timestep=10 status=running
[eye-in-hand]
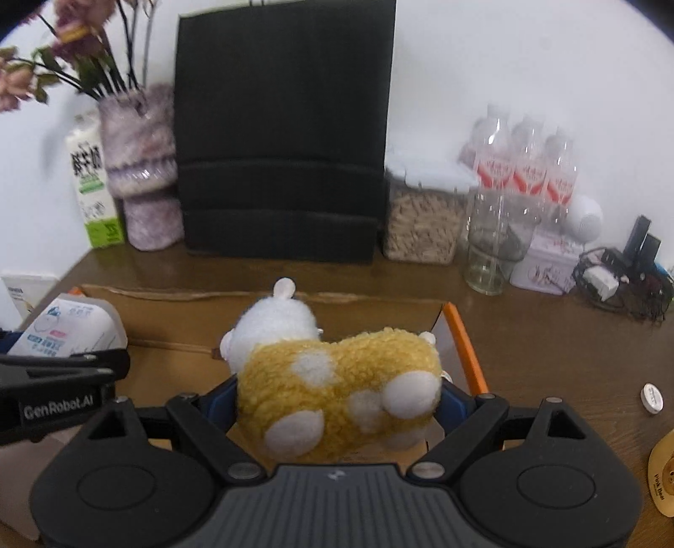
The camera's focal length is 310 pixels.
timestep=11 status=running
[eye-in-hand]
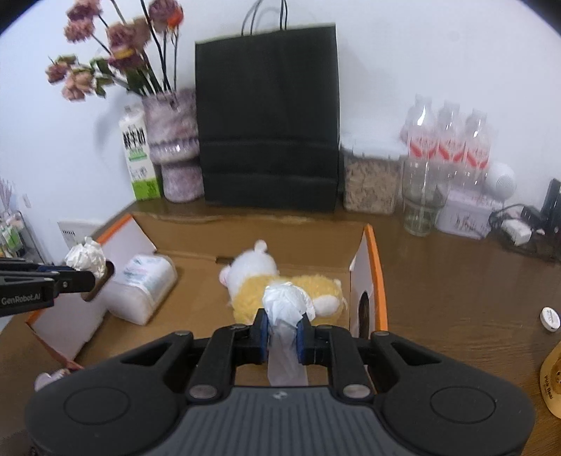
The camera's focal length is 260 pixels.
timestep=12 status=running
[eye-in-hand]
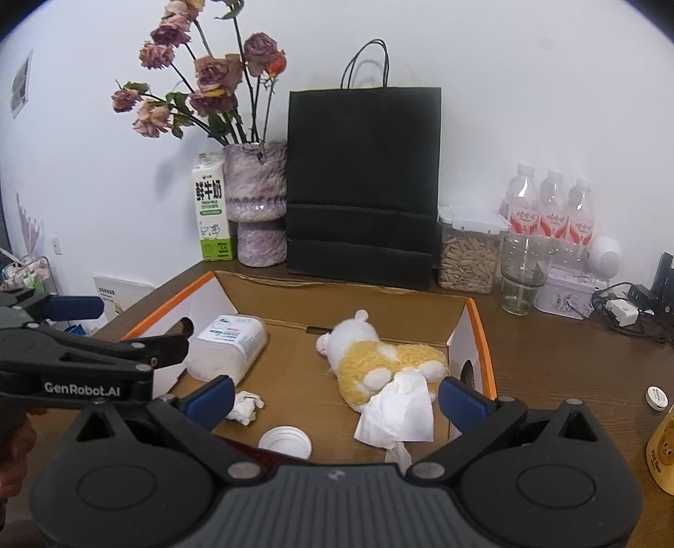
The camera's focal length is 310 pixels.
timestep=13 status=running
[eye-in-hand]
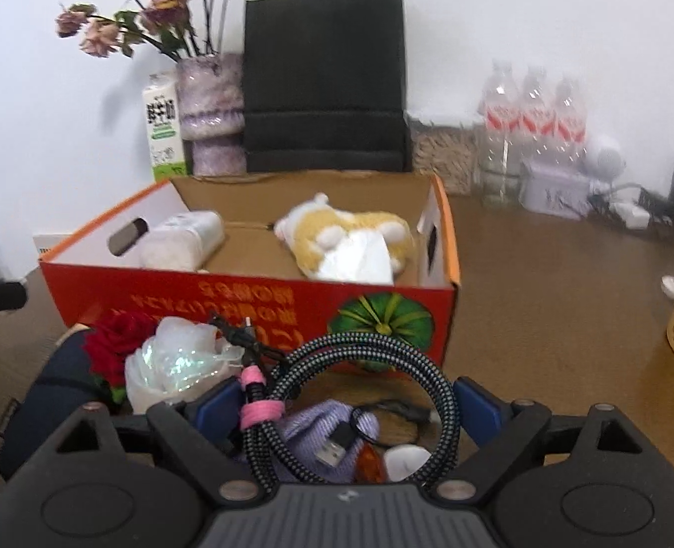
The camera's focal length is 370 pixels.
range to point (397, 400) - 20.1 centimetres
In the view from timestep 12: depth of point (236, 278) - 39.8 centimetres
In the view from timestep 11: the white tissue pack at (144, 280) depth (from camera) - 25.8 centimetres
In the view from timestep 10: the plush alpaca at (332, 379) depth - 11.7 centimetres
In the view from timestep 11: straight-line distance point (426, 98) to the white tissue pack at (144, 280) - 52.4 centimetres
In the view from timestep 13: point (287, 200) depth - 42.1 centimetres
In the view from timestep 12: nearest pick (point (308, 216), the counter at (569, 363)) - The counter at (569, 363)
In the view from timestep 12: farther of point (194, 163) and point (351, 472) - Point (194, 163)
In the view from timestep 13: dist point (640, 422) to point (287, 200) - 40.2 centimetres
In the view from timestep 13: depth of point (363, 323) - 20.3 centimetres
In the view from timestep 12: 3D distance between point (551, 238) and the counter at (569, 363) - 24.1 centimetres
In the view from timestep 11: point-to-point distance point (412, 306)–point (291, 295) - 20.8 centimetres
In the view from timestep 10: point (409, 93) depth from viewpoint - 35.2 centimetres
